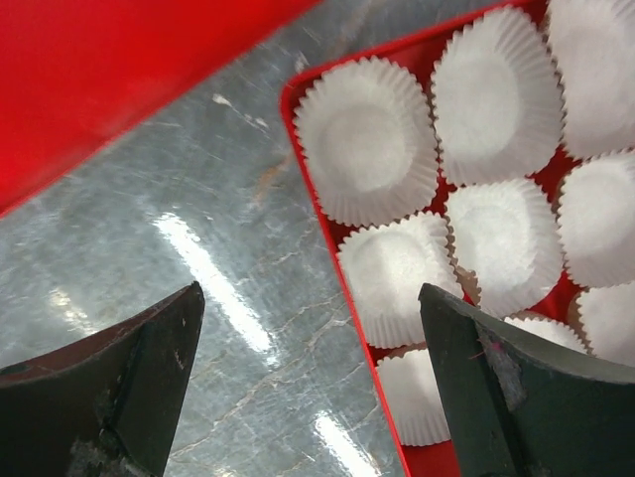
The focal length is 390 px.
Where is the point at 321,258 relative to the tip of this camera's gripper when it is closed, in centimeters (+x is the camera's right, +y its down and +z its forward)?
(0.6, -0.9, 9.4)

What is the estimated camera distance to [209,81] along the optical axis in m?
0.210

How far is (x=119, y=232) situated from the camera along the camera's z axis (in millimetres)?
232

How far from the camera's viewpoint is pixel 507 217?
0.781ft

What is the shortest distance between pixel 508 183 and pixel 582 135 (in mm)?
56

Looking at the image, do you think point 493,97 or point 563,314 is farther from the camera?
point 563,314

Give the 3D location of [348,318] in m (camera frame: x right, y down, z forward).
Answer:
(0.022, 0.052, 0.256)

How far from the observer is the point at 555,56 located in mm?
213

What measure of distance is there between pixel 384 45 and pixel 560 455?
20.0cm

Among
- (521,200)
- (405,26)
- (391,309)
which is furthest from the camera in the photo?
(391,309)

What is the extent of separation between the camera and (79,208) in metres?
0.227

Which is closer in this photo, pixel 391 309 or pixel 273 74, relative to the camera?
pixel 273 74

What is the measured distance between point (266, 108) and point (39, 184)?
138 millimetres

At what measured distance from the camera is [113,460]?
0.276 feet

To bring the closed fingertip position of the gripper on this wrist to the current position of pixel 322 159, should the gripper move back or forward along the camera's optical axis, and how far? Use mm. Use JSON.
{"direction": "forward", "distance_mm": 75}

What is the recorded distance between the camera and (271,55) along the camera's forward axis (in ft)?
0.681

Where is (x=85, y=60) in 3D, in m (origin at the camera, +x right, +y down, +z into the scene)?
(-0.121, -0.094, 0.202)

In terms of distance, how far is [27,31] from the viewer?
0.197 metres

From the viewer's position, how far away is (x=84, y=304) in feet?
0.803

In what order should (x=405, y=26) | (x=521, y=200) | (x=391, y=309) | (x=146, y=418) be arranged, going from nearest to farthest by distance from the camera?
(x=146, y=418)
(x=405, y=26)
(x=521, y=200)
(x=391, y=309)

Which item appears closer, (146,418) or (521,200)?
(146,418)

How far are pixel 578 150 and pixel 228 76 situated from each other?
0.672 ft

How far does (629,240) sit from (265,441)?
27.9 cm

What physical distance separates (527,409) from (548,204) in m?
0.187

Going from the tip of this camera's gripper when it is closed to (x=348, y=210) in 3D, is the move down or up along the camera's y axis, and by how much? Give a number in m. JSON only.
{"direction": "up", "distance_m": 0.037}

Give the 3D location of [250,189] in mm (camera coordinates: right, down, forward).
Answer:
(-38, -29, 228)

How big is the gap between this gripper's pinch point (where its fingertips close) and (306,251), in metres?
0.093
